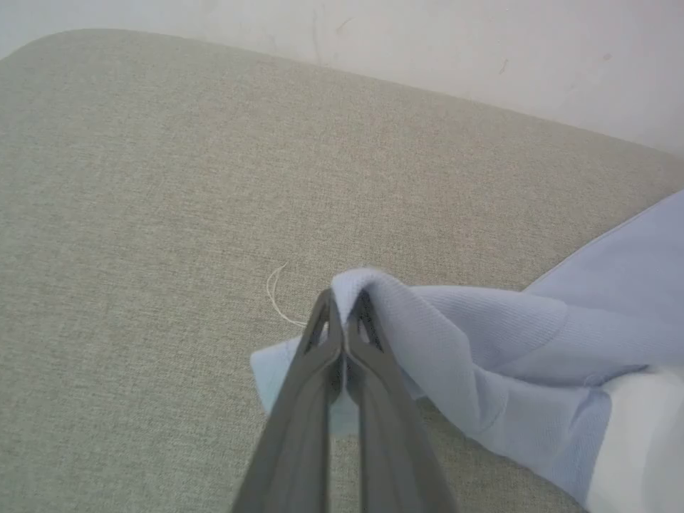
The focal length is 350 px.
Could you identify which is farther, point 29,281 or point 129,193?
point 129,193

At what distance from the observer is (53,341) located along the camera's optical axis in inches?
6.97

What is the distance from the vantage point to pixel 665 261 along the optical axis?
25.5 centimetres

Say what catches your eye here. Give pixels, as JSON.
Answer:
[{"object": "cloth", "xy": [444, 334]}, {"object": "loose white thread", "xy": [272, 288]}]

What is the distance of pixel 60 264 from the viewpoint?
199 millimetres

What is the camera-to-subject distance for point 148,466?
0.156m

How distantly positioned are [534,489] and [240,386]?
152 mm

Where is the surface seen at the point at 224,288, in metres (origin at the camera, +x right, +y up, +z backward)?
(-0.065, -0.018, -0.199)

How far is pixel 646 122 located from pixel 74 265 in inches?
28.69

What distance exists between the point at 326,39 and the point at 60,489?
534 millimetres

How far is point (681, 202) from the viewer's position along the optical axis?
29.9cm

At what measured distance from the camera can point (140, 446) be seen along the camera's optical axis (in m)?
0.159

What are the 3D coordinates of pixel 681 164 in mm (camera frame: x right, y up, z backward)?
(398, 107, -385)

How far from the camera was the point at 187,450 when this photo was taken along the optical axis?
0.527 feet

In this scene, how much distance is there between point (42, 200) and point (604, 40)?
622mm

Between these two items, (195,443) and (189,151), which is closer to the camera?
(195,443)

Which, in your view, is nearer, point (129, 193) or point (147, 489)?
point (147, 489)

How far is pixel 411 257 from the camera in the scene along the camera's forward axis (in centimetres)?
22.4
